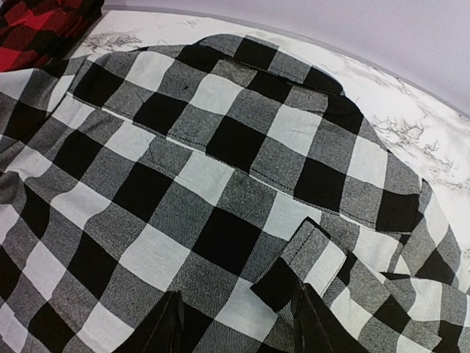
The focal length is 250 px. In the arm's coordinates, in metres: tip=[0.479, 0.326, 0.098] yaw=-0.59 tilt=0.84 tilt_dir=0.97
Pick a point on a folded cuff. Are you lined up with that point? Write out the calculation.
Folded cuff: pixel (301, 265)
Going straight down, the gripper lands at: (228, 290)
Error right in the image ≈ 0.052 m
Error up in the image ≈ 0.017 m
Image right, in the arm's axes = (cos(yaw), sin(yaw)) = (cos(-0.59), sin(-0.59)) = (0.831, -0.556)
Image up, in the arm's axes = (-sin(yaw), cos(yaw)) = (0.556, 0.831)
Move = error right × image right + error up × image up = 0.052 × (0.831, -0.556) + 0.017 × (0.556, 0.831) = (0.053, -0.015) m
New position = tip + move = (0.479, 0.326) + (0.053, -0.015) = (0.532, 0.311) m
Distance to move = √(0.053² + (-0.015)²) = 0.055 m
Lined up (within 0.02 m)? 0.055 ≥ 0.02, so no
